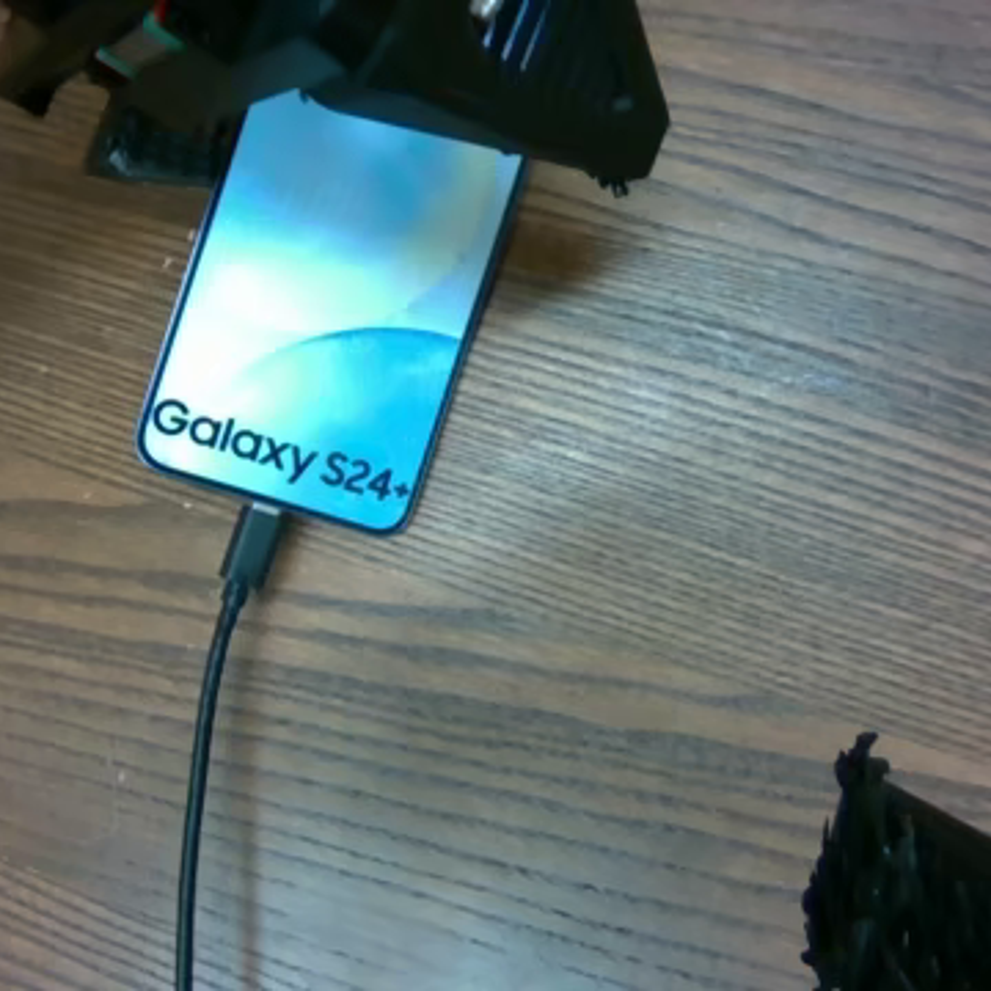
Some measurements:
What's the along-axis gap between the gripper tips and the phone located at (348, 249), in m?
About 0.17 m
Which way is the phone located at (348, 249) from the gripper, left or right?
Left
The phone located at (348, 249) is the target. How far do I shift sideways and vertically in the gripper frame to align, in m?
Left by 0.01 m and up by 0.03 m
